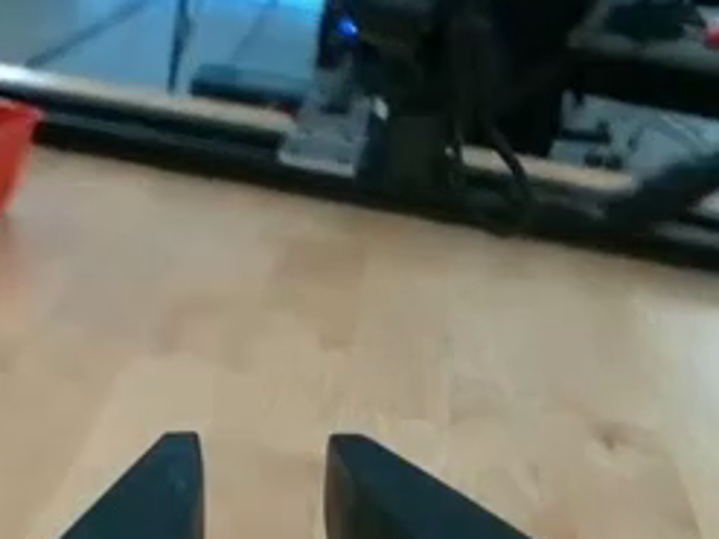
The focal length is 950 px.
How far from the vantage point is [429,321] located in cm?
49.4

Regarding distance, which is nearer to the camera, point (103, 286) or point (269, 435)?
point (269, 435)

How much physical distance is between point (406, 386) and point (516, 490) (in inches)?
3.00

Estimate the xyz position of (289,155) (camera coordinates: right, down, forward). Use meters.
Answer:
(-0.048, -0.075, 0.629)

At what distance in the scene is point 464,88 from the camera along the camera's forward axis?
0.62 metres

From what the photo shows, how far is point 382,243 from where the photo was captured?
0.58 m

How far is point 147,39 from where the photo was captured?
392.6 cm

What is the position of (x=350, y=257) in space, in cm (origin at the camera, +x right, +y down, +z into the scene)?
(-0.7, -0.6, 54.8)

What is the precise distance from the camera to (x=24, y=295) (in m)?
0.44

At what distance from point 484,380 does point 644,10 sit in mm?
672

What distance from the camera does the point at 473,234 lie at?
0.62m

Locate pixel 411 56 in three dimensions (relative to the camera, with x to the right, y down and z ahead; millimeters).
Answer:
(29, -131, 603)

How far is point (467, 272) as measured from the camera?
1.842ft

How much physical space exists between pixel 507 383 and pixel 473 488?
0.292 ft

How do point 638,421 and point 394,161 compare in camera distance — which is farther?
point 394,161

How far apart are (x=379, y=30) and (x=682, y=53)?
434 millimetres

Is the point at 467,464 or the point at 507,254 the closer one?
the point at 467,464

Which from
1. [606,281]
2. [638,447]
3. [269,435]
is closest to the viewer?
[269,435]

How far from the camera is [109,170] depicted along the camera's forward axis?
1.980ft

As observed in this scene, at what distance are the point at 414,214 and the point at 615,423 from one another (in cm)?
22.7

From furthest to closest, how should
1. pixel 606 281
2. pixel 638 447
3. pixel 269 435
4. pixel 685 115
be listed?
pixel 685 115 → pixel 606 281 → pixel 638 447 → pixel 269 435

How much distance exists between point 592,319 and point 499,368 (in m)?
0.09

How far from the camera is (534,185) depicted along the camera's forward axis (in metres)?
0.65
